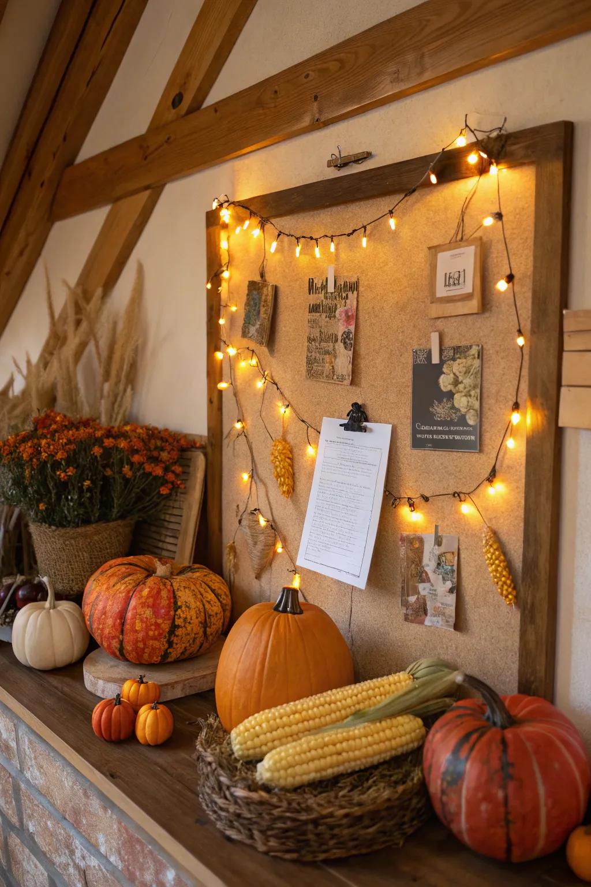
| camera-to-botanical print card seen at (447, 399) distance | 163 cm. |
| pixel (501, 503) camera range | 157 cm. |
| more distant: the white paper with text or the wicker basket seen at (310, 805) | The white paper with text. |
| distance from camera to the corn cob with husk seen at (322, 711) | 151 cm. |
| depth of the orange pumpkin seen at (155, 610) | 184 cm. |
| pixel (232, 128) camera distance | 202 cm. |
